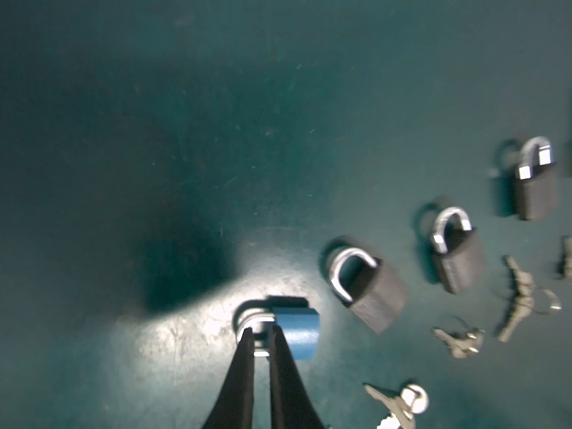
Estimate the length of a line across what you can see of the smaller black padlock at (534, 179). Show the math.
Physical size ≈ 5.1 cm
Endpoints: (532, 138), (537, 218)
Size in pixels = √((537 − 532)² + (218 − 138)²) = 80 px
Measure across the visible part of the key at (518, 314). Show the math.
Physical size ≈ 3.9 cm
Endpoints: (506, 342), (528, 295)
Size in pixels = √((528 − 506)² + (342 − 295)²) = 52 px
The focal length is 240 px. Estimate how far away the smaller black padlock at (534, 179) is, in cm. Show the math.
Distance = focal length × physical size ÷ size in pixels = 240 × 5.1 ÷ 80 = 15.3 cm
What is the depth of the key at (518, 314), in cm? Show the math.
Distance = focal length × physical size ÷ size in pixels = 240 × 3.9 ÷ 52 = 18.0 cm
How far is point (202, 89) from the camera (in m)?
0.11
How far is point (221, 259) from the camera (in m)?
0.12
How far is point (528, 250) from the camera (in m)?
0.19
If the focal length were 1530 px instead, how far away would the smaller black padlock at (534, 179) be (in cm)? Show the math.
Distance = focal length × physical size ÷ size in pixels = 1530 × 5.1 ÷ 80 = 97.5 cm
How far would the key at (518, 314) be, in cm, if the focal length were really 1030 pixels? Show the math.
Distance = focal length × physical size ÷ size in pixels = 1030 × 3.9 ÷ 52 = 77.2 cm
